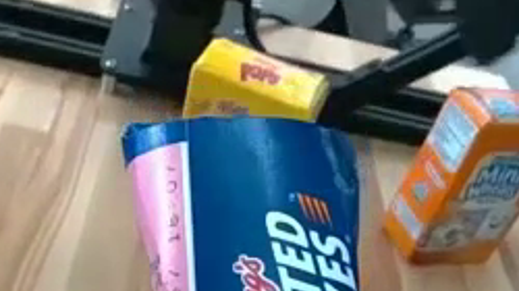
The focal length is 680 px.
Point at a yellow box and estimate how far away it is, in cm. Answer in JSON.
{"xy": [248, 84], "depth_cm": 37.8}
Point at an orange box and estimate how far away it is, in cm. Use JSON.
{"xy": [501, 134], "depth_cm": 41.3}
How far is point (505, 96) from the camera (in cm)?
42.7
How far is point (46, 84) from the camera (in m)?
0.552
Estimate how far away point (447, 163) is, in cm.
43.5
